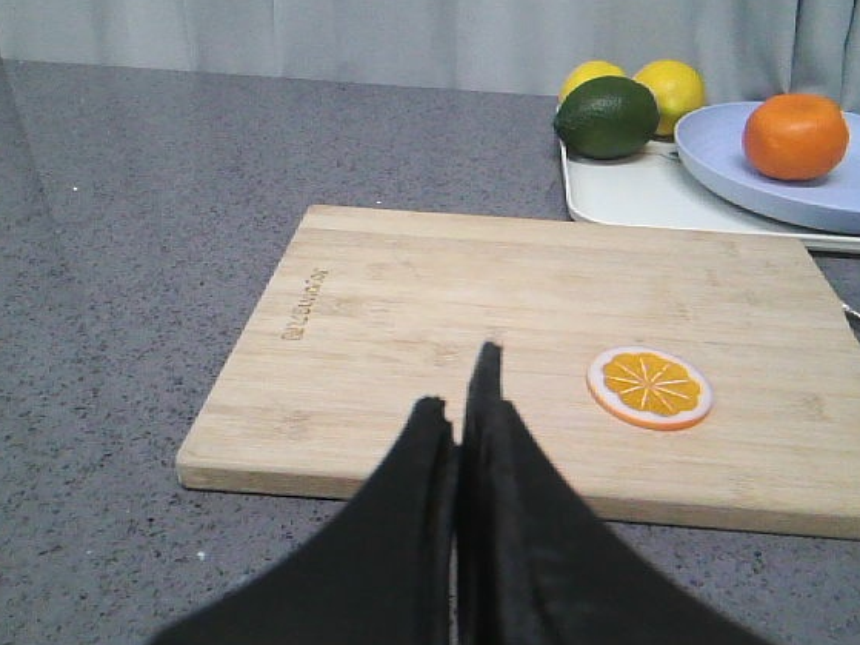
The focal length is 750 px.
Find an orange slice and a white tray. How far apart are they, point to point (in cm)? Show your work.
Orange slice: at (643, 385), depth ≈ 35.9 cm
White tray: at (646, 188), depth ≈ 59.8 cm
Gap in the image plane ≈ 13.5 cm
Depth gap = 59.8 - 35.9 = 23.9 cm
Total distance = √(gap in the image plane² + depth gap²) = √(13.5² + 23.9²) = 27.4 cm
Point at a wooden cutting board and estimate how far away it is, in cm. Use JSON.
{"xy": [380, 307], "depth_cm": 41.1}
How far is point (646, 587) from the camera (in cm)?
7.0
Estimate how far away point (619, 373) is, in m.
0.366
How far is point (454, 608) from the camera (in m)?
0.119
